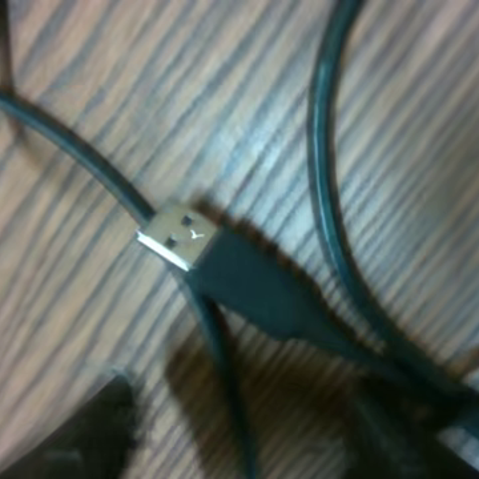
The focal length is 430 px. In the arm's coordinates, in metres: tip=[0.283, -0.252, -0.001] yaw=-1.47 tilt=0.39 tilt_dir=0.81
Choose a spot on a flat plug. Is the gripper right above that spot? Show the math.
Flat plug: at (178, 237)
Going straight down, the gripper lands at: (262, 375)
Offset right in the picture ≈ -0.020 m
Offset up in the picture ≈ 0.033 m
Picture right, in the arm's axes = (cos(yaw), sin(yaw)) = (cos(-1.47), sin(-1.47)) = (0.101, -0.995)
Picture up, in the arm's axes = (-sin(yaw), cos(yaw)) = (0.995, 0.101)
Move = offset right * picture right + offset up * picture up = -0.020 * (0.101, -0.995) + 0.033 * (0.995, 0.101) = (0.031, 0.023) m
New position = tip + move = (0.283, -0.252) + (0.031, 0.023) = (0.314, -0.229) m
Distance to move = sqrt(0.031^2 + 0.023^2) = 0.039 m
Lined up (within 0.02 m)? 0.039 >= 0.02, so no
